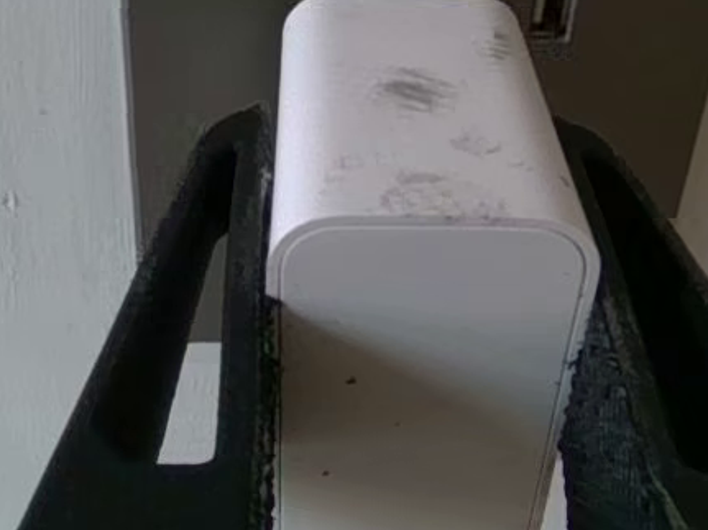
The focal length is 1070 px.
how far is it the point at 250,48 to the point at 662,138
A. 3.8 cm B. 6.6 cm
B
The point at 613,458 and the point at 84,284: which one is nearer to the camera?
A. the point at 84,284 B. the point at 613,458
B
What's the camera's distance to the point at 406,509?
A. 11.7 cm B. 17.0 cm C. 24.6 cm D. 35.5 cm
A
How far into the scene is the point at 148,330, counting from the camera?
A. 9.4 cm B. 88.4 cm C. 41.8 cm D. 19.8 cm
A
